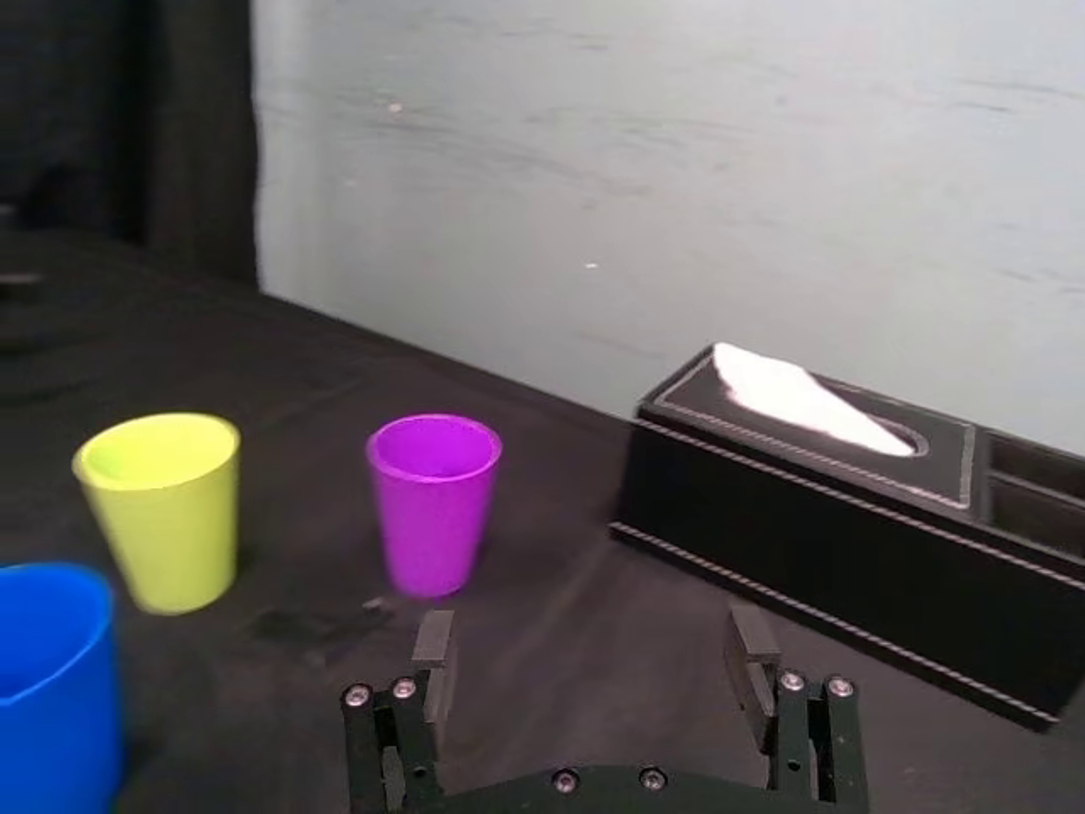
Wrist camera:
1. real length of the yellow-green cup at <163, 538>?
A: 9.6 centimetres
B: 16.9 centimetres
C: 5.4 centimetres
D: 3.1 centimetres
A
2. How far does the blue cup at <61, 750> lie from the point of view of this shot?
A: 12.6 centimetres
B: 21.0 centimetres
B
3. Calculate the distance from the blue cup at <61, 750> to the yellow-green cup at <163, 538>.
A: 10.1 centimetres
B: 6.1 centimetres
A
